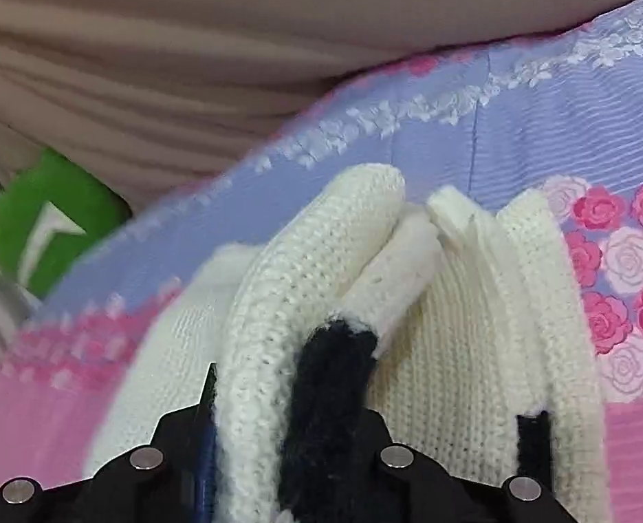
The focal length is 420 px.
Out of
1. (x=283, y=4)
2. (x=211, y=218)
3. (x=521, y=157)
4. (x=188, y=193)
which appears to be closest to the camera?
(x=521, y=157)

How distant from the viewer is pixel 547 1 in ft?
1.045

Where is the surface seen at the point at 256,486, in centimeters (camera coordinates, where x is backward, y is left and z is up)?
(-8.0, 1.3, -4.7)

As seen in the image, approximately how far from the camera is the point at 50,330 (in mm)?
612

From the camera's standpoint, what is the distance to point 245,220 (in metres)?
0.422

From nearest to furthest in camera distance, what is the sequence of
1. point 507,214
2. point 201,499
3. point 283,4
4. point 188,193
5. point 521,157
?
point 201,499
point 507,214
point 521,157
point 283,4
point 188,193

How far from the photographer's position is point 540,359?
0.483 feet

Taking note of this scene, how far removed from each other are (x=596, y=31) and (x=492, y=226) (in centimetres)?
26.9

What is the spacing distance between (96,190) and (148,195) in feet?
0.409

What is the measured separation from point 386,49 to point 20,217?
77.8 centimetres

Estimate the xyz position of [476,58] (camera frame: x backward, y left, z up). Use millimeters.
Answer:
(-379, -162, 203)

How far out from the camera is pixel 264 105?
553mm

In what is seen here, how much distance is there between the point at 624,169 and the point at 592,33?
0.600 feet

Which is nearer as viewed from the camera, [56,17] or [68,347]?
[56,17]

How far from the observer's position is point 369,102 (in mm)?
418

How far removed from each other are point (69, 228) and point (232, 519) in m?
0.836

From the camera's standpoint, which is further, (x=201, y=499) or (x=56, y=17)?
(x=56, y=17)

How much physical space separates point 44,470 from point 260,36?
552 millimetres

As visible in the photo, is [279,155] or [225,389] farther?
[279,155]

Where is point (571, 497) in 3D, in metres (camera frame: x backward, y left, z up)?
(-0.107, -0.085, -0.076)

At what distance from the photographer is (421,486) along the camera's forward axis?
71 mm

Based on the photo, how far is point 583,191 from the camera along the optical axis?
21.9 centimetres

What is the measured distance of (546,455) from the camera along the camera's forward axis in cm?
12.0
